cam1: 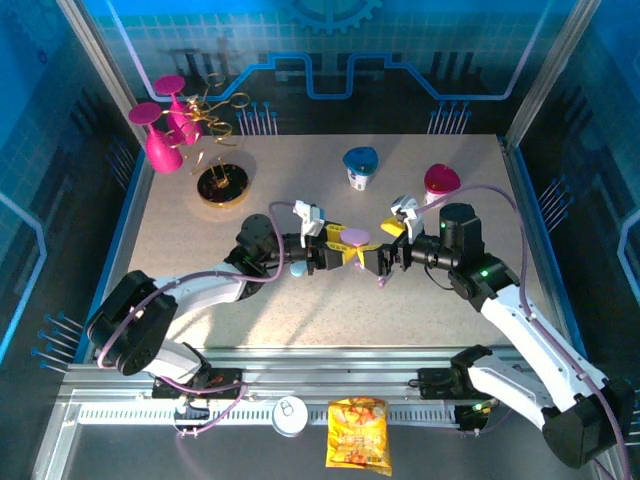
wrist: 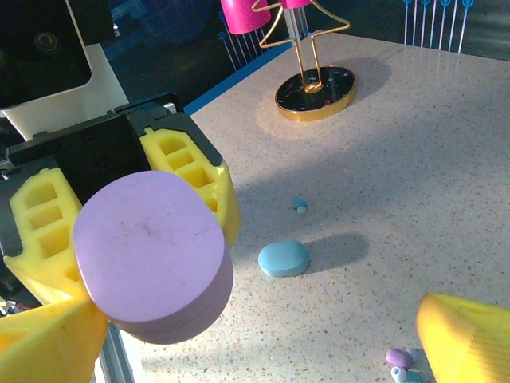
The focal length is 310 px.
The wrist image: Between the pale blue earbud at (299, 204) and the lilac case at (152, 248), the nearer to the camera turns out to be the lilac case.
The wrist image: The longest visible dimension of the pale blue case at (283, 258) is 0.061 m.
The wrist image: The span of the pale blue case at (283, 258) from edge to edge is 0.042 m.
